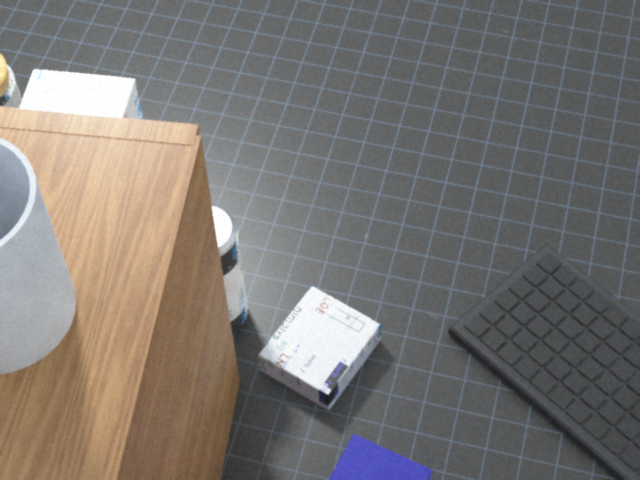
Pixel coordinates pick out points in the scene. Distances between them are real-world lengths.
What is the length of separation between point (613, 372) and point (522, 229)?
0.172m

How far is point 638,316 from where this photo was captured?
41.17 inches

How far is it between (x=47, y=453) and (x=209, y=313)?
235 mm

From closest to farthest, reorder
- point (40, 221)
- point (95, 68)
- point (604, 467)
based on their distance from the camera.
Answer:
point (40, 221), point (604, 467), point (95, 68)

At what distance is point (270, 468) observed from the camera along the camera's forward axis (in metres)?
0.986

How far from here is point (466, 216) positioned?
1.128m

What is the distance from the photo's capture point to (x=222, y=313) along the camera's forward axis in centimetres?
90.8

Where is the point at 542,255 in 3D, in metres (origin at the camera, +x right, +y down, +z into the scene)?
(0.202, 0.014, 1.084)

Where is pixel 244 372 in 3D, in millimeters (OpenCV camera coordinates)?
(-66, 115, 1037)

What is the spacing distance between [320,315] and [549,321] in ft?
0.657

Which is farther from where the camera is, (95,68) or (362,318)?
(95,68)

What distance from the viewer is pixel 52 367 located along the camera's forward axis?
666 mm

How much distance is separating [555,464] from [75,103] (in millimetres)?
498

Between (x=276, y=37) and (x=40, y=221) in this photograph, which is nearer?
(x=40, y=221)

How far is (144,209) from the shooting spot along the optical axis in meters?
0.727

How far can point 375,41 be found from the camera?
1259 millimetres

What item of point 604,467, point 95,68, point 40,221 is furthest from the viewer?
point 95,68

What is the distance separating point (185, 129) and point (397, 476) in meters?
0.320

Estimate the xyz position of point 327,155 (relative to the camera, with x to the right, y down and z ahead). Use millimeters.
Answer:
(7, -83, 1173)

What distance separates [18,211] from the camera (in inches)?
26.46

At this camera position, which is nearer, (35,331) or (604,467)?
(35,331)

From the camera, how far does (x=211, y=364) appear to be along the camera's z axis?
882 mm

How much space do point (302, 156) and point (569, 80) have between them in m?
0.289
